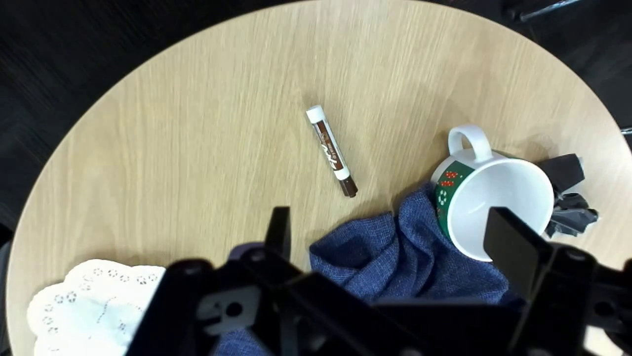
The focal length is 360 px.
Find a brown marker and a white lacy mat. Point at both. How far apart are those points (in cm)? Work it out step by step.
Brown marker: pixel (332, 151), depth ≈ 41.7 cm
White lacy mat: pixel (84, 311), depth ≈ 45.0 cm
Difference in the image plane ≈ 36.3 cm
Depth difference = 45.0 - 41.7 = 3.3 cm
Distance = √(difference in the image plane² + depth difference²) = √(36.3² + 3.3²) = 36.4 cm
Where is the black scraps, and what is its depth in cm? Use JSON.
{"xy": [562, 171], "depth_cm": 43.2}
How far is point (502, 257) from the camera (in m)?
0.144
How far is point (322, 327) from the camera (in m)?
0.082
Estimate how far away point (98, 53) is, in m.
1.024
